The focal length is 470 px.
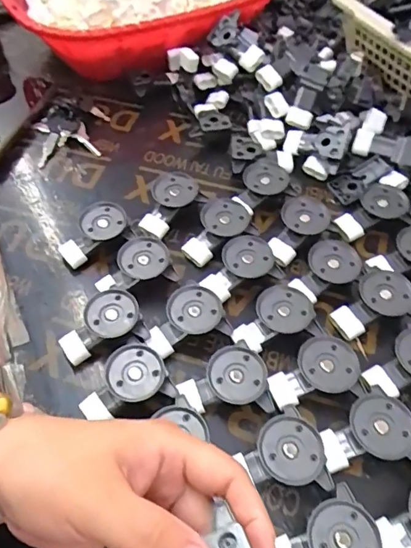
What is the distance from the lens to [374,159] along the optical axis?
1.587 ft

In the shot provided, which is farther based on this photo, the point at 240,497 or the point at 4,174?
the point at 4,174

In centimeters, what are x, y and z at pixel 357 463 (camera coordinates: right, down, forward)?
(10.7, 13.4, 33.4)

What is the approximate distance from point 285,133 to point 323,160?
0.172 ft

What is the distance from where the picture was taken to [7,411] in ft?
0.805

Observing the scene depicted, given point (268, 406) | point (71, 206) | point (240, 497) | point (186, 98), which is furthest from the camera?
point (186, 98)

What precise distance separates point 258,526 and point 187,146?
1.348 ft

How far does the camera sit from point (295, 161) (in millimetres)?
502

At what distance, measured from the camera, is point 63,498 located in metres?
0.202

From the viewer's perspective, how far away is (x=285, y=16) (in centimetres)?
64.5

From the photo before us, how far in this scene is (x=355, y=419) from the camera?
32.7cm

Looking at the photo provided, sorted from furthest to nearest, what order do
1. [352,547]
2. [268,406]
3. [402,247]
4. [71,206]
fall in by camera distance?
1. [71,206]
2. [402,247]
3. [268,406]
4. [352,547]

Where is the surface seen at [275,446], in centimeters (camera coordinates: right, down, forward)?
(4.7, 11.6, 31.5)

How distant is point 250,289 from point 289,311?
0.166 ft

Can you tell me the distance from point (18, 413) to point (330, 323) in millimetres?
260

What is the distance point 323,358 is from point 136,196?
9.72 inches

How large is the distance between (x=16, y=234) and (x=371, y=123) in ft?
1.240

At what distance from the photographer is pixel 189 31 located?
540 millimetres

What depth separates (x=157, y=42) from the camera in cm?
53.4

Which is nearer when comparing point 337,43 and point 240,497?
point 240,497

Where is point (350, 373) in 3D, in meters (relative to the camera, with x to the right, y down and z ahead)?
(0.106, 0.073, 0.346)

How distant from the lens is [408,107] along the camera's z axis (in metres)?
0.481

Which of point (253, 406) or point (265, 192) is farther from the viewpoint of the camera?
point (265, 192)
